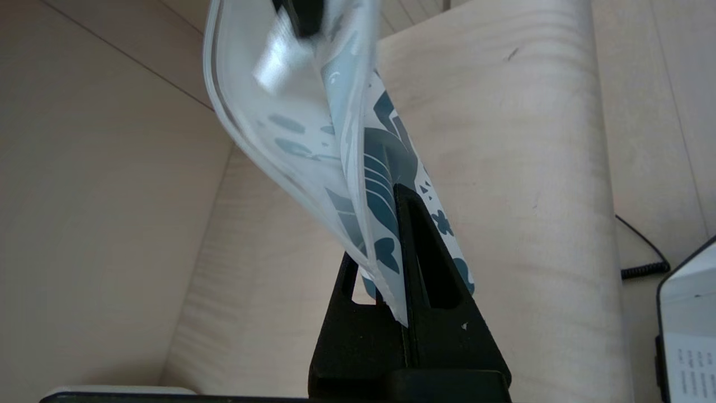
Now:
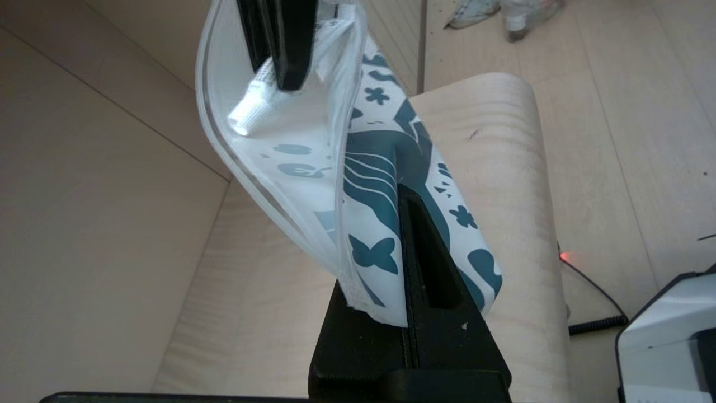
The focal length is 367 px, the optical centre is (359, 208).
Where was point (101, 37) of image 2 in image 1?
out of view
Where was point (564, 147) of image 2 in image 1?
[607, 80]
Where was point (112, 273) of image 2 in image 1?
[121, 226]
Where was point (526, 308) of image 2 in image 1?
[575, 259]
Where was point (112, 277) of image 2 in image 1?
[121, 230]
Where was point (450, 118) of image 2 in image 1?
[483, 37]
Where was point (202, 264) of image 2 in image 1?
[214, 215]
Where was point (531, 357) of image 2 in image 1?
[580, 317]
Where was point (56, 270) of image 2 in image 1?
[62, 223]
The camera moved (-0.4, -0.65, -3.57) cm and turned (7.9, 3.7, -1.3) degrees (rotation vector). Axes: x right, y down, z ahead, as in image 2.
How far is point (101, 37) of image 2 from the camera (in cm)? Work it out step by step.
In image 1: out of view, so can't triangulate
Depth ≈ 38.8 cm
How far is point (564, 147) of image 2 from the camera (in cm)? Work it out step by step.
In image 1: (607, 80)
Lens distortion: small
Without the rotation = (607, 80) rotated by (-7.9, -3.7, 1.3) degrees = (568, 143)
Parallax in x = 568 − 564 = 4 px, too small to triangulate
Depth ≈ 110.3 cm
